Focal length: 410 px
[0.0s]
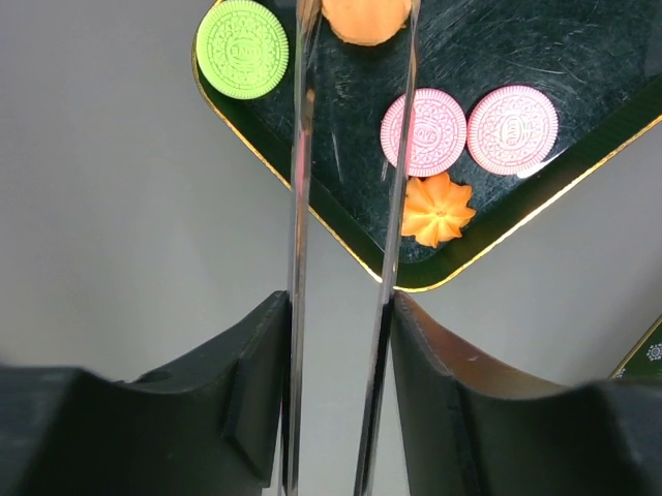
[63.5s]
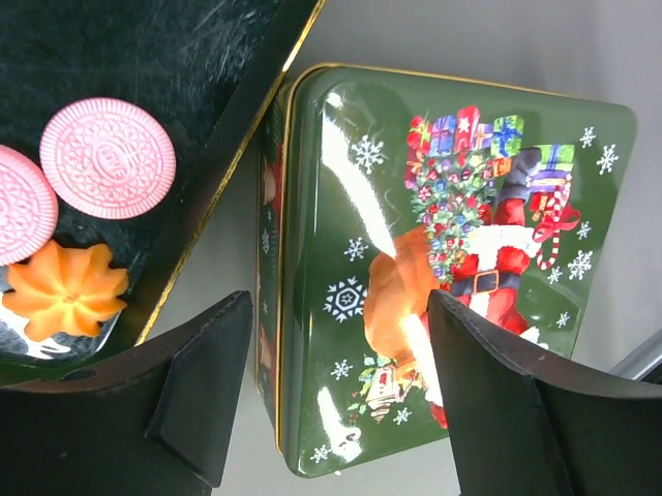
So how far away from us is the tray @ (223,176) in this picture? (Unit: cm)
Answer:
15.6 centimeters.
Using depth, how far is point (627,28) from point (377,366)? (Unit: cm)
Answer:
25.8 centimeters.
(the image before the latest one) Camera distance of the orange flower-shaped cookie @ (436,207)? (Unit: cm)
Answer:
21.8 centimeters.
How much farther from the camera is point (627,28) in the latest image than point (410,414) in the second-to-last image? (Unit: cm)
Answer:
13.4 centimeters.
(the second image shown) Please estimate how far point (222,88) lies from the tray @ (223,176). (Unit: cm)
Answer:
3.8 centimeters.
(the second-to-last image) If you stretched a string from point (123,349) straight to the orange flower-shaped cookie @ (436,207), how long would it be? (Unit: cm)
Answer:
23.7 centimeters.
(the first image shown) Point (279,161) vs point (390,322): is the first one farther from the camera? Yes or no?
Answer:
Yes.
